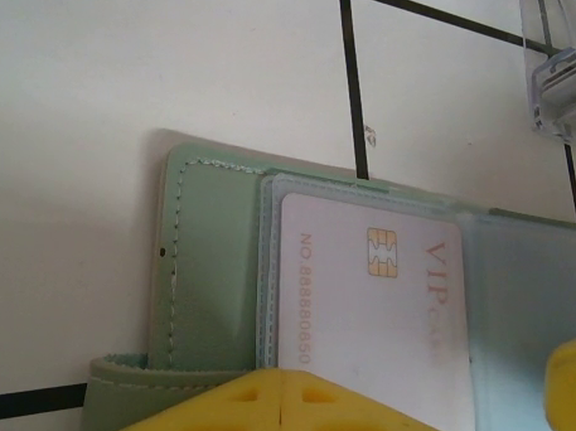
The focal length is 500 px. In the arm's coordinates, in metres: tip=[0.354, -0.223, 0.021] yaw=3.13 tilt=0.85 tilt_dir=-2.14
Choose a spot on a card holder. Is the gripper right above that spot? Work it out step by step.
Card holder: at (207, 274)
Where the gripper would land: (249, 388)
Gap right in the image ≈ -0.011 m
Gap up in the image ≈ 0.023 m
Image right, in the arm's axes = (cos(yaw), sin(yaw)) = (cos(3.13), sin(3.13)) = (-1.000, 0.012)
Image up, in the arm's axes = (-sin(yaw), cos(yaw)) = (-0.012, -1.000)
Move = gap right × image right + gap up × image up = -0.011 × (-1.000, 0.012) + 0.023 × (-0.012, -1.000) = (0.011, -0.023) m
Target = tip + move = (0.354, -0.223) + (0.011, -0.023) = (0.365, -0.246) m
Distance to move = √(0.011² + (-0.023)²) = 0.025 m
Lined up (within 0.02 m)? 0.025 ≥ 0.02, so no
